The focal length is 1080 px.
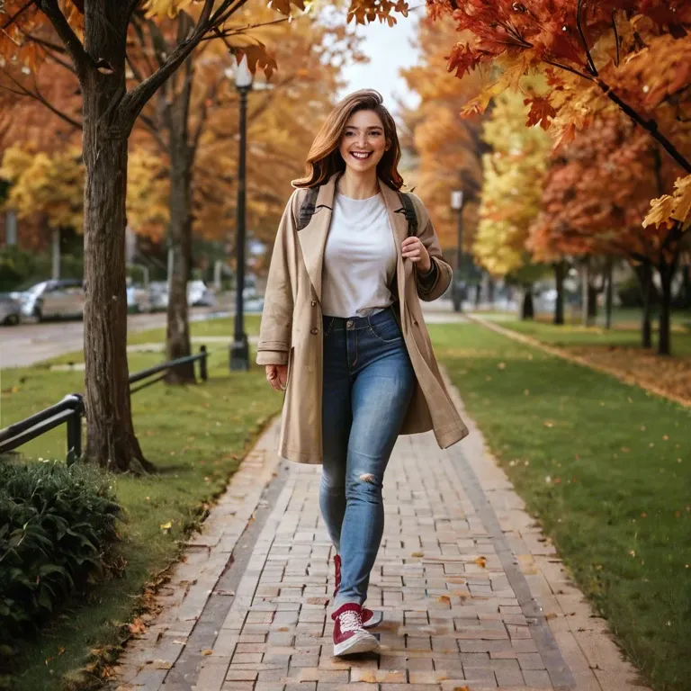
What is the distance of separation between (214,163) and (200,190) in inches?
170

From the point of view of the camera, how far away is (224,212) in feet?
102

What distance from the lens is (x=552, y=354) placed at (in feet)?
73.9

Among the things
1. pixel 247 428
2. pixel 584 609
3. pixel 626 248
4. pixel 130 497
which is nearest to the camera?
pixel 584 609

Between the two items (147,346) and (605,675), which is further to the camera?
(147,346)

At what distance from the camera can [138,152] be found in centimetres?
2353

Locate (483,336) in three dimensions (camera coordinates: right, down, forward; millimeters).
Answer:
(3758, -257, 29516)

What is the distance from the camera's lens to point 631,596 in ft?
16.2

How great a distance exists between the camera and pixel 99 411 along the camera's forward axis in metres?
7.18

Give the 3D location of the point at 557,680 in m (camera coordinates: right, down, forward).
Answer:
(0.76, 1.21, 3.92)

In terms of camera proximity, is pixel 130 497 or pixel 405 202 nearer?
pixel 405 202

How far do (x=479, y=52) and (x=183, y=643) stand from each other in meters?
3.04

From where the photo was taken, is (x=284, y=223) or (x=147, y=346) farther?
(x=147, y=346)

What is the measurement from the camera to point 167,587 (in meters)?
5.07

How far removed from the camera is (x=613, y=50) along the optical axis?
251 inches

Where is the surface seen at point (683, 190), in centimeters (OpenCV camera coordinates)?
(146, -67, 470)

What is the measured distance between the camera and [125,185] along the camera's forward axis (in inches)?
285

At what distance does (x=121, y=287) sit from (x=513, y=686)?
4.27 meters

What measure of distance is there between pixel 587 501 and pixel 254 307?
48.0 metres

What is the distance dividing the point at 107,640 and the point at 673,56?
16.7ft

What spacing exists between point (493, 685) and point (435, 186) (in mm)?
39296

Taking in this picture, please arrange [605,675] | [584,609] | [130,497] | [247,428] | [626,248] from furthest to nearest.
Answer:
1. [626,248]
2. [247,428]
3. [130,497]
4. [584,609]
5. [605,675]

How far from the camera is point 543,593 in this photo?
506cm
